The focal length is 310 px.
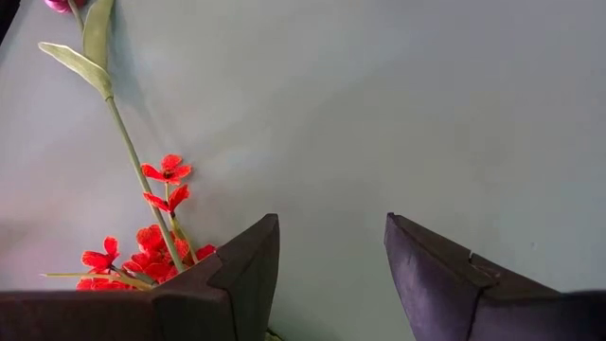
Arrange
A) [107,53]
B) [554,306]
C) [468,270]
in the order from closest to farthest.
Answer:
[554,306] < [468,270] < [107,53]

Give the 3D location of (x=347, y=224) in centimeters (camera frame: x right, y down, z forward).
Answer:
(2.6, 3.3, 19.5)

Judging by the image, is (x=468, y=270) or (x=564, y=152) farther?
(x=564, y=152)

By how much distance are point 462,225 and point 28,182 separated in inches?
13.73

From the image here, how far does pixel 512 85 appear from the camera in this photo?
183mm

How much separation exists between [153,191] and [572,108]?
27.6 centimetres

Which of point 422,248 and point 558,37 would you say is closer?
point 422,248

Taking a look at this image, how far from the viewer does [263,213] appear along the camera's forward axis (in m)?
0.211

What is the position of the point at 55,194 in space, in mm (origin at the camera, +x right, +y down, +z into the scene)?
(-213, 18, 259)

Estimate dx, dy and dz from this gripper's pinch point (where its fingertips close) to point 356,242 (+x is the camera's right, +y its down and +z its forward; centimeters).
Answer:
(2.2, 2.4, 8.2)

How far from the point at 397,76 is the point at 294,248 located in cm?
13.2

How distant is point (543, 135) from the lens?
175 mm

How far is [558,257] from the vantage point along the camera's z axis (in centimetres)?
16.5

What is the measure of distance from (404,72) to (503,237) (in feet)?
0.380

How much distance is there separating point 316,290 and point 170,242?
0.322ft

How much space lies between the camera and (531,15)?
0.186 meters

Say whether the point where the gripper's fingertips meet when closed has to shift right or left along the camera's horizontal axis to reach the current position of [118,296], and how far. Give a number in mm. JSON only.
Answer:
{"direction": "left", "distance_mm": 31}

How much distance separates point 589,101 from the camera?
0.172 metres

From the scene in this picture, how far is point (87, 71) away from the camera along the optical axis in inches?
9.58

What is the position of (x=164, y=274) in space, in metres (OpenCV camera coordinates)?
(-0.092, 0.065, 0.197)

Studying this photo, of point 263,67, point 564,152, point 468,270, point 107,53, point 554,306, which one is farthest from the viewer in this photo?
point 107,53

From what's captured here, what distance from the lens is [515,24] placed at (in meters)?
0.187

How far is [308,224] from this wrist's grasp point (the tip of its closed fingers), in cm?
9.4

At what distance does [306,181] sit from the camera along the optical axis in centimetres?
20.6

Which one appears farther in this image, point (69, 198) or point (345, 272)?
point (69, 198)

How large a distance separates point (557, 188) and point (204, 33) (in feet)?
0.863

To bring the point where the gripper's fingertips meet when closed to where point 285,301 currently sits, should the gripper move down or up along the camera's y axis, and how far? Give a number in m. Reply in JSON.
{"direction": "down", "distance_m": 0.064}
